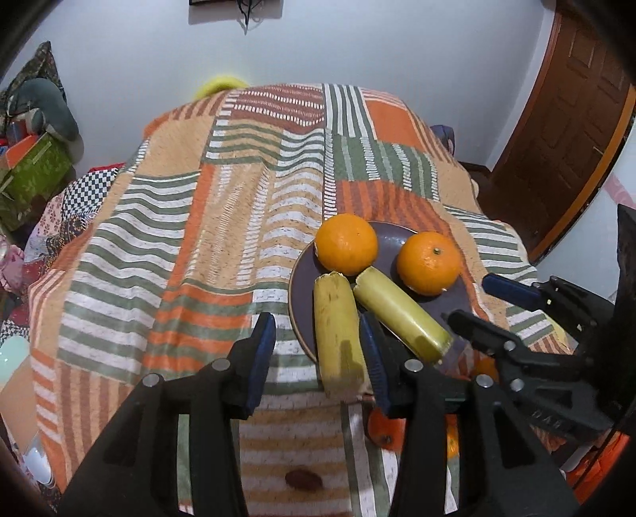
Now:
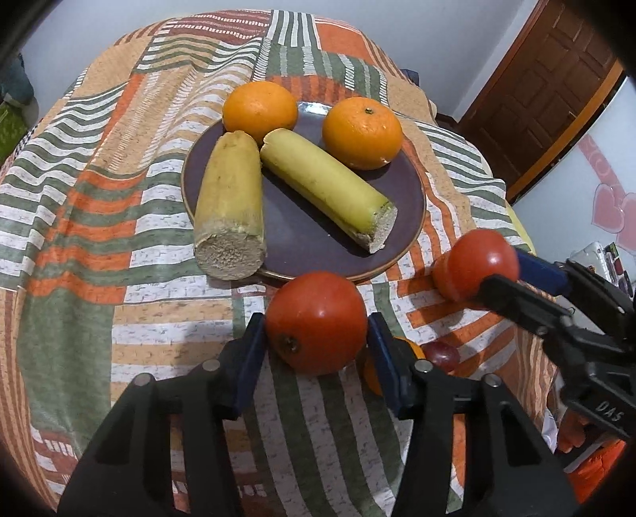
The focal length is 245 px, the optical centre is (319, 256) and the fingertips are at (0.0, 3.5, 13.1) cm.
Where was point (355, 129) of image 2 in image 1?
[425, 270]
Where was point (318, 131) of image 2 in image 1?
[390, 255]
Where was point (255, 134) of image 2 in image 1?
[347, 272]
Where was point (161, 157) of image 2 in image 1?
[263, 284]
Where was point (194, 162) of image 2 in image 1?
[298, 293]
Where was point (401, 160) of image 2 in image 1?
[456, 282]
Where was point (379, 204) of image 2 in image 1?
[443, 340]
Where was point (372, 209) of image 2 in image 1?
[438, 344]
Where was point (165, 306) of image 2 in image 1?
[290, 413]
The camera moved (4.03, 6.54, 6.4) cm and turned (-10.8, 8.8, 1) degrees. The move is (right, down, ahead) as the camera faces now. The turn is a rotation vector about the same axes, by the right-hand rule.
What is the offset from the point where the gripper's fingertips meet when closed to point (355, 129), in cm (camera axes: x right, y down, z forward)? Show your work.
Same point in image 1: (425, 270)
Lens distortion: too large to triangulate
Depth ≈ 16.6 cm
Right of the camera ≈ 2.7 cm
Down from the camera ≈ -9.6 cm
From the fingertips = (right, down, depth) − fingertips = (2.7, -9.6, 16.6) − (0.0, 3.5, 13.1) = (2.7, -13.1, 3.5) cm
Between the fingers? no
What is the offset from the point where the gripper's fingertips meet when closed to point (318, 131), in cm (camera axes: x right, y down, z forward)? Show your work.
Same point in image 1: (390, 255)
Lens distortion: too large to triangulate
Depth ≈ 21.4 cm
Right of the camera ≈ -0.1 cm
Down from the camera ≈ -12.0 cm
From the fingertips = (right, down, depth) − fingertips = (-0.1, -12.0, 21.4) − (0.0, 3.5, 13.1) = (-0.1, -15.5, 8.3) cm
Between the fingers? no
